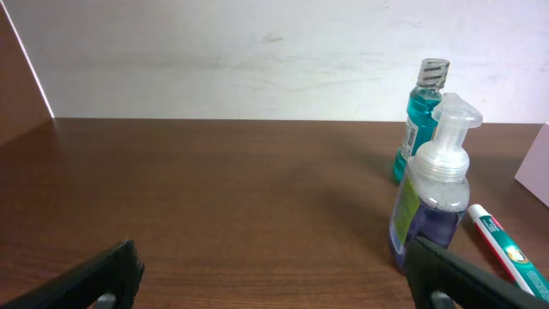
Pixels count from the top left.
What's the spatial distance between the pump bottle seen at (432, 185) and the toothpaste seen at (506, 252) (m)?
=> around 0.139 meters
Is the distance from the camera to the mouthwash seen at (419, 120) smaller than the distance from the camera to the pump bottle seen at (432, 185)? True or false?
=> false
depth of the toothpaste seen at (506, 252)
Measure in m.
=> around 0.286 meters
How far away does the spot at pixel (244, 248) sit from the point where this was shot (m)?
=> around 0.314 meters
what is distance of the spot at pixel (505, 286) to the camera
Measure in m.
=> around 0.061 meters
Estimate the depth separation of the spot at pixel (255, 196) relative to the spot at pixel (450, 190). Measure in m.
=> around 0.164 meters
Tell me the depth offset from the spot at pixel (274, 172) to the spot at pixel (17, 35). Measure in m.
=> around 0.121 meters
